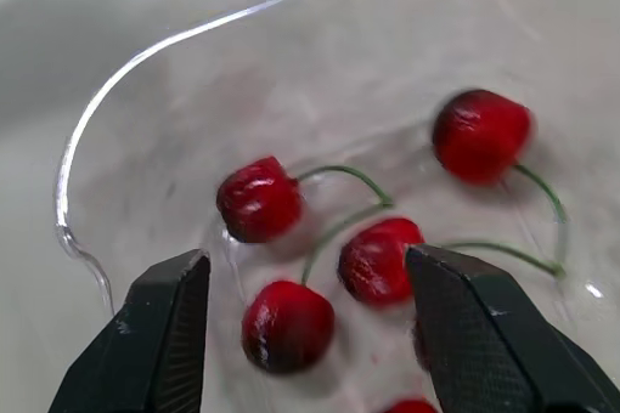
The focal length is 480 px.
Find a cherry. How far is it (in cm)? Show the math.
Pixel: (480, 126)
Endpoints: (458, 176), (498, 95)
Size in the image = sqrt((498 - 458)^2 + (176 - 95)^2) = 90 px
True size ≈ 3.0 cm
Distance = focal length * true size / size in the image = 480 * 3.0 / 90 = 16.0 cm
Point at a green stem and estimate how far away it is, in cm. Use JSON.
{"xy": [553, 269], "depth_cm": 16.0}
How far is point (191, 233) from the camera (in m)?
0.194
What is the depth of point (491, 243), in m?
0.167
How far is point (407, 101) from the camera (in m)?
0.190
